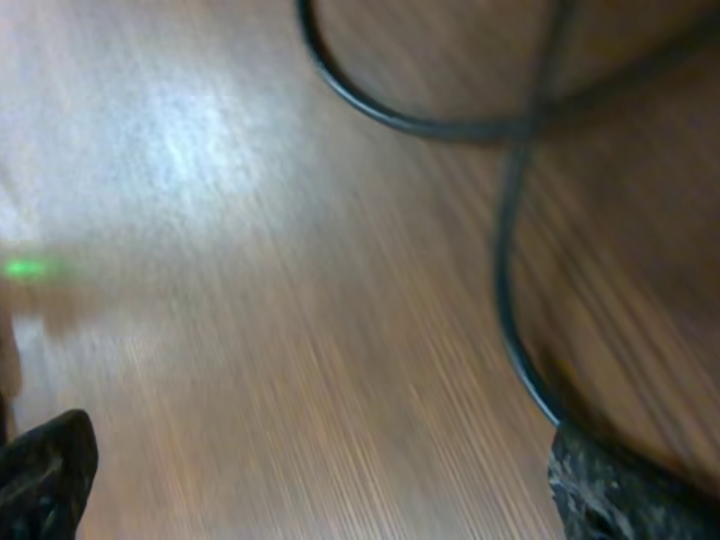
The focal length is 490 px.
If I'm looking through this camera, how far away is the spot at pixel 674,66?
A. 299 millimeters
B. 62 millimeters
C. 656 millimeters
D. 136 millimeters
D
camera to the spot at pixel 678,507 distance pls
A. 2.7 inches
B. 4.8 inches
A
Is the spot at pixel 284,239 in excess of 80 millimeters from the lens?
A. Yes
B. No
A
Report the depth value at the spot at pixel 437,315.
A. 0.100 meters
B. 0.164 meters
B
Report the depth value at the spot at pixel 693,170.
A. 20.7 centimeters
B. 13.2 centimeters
B
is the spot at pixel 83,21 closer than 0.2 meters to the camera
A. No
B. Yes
A
